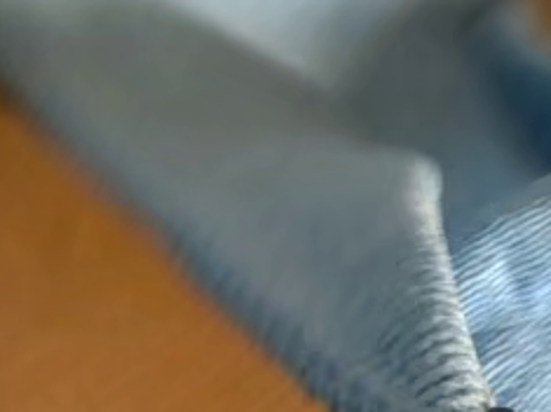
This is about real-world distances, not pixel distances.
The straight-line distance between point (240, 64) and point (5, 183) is 8.1 cm.
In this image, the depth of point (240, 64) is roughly 25.9 cm.
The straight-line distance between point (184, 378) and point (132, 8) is 11.2 cm.
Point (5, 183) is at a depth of 21.7 cm.
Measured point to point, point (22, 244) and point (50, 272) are 1.1 cm apart.
